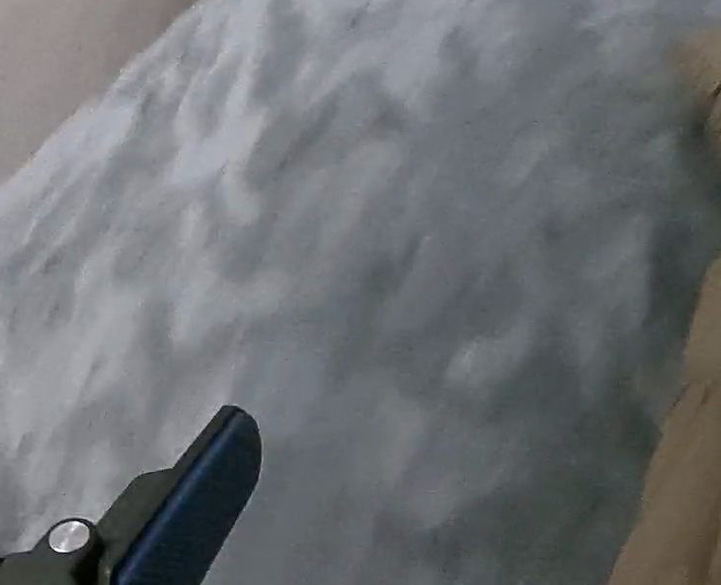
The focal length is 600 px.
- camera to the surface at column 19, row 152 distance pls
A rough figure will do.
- 130 cm
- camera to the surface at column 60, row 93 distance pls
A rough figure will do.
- 139 cm
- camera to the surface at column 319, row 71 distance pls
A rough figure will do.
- 43 cm
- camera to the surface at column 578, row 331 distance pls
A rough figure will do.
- 22 cm
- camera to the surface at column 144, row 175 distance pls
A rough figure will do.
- 37 cm
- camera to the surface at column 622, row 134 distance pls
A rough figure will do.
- 31 cm
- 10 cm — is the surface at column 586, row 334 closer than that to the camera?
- nope
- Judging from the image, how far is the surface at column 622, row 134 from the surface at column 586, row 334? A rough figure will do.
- 16 cm
